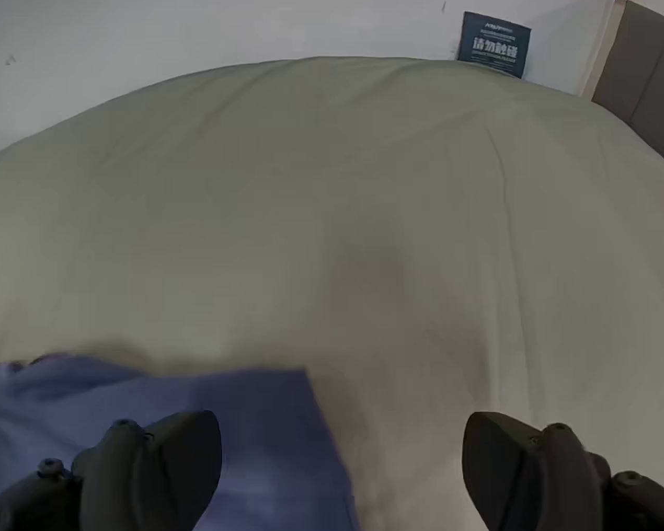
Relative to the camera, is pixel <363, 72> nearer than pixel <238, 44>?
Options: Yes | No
Yes
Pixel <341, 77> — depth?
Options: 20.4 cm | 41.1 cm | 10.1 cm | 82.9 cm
41.1 cm
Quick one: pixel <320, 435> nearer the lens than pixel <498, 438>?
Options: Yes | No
No
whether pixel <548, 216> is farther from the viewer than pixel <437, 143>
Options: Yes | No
No
